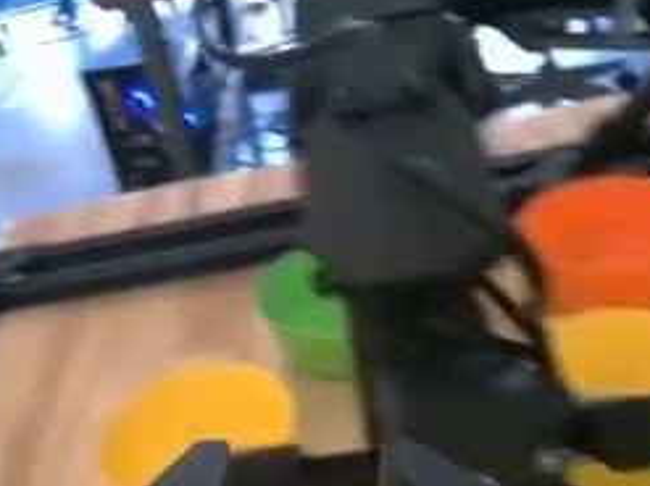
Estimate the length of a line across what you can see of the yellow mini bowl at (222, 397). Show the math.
Physical size: about 11.4 cm
Opposite edges: (103, 445), (284, 390)
Size in the image = sqrt((284 - 103)^2 + (445 - 390)^2) = 189 px
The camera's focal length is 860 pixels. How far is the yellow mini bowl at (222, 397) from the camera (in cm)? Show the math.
Distance from the camera = focal length * physical size / size in the image = 860 * 11.4 / 189 = 51.9 cm
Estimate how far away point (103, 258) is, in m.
0.774
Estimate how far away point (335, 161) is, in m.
0.275
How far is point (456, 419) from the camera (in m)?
0.288
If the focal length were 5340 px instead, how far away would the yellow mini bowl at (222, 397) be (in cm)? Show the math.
Distance from the camera = focal length * physical size / size in the image = 5340 * 11.4 / 189 = 322.1 cm
